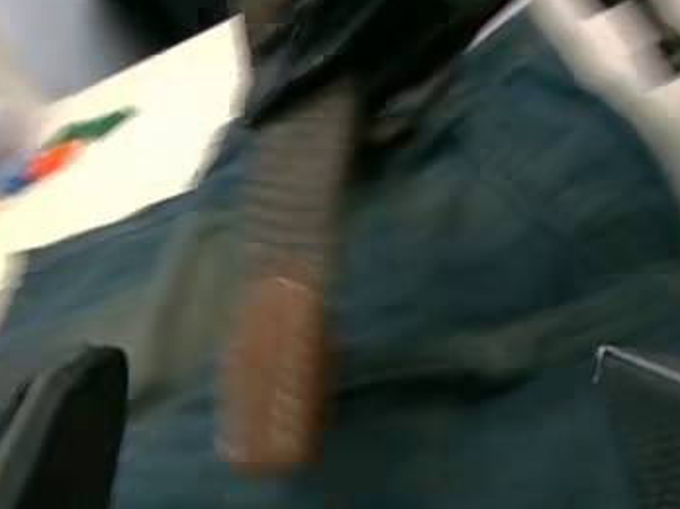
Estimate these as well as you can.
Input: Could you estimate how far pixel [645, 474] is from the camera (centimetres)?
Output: 9 centimetres or so.
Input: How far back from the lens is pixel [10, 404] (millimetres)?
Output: 68 millimetres or so.
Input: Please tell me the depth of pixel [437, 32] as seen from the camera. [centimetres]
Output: Approximately 18 centimetres.
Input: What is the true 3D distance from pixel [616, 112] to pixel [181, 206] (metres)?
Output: They're about 0.23 metres apart.
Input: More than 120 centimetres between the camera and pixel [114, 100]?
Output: No.
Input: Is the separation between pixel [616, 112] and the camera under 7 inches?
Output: No.
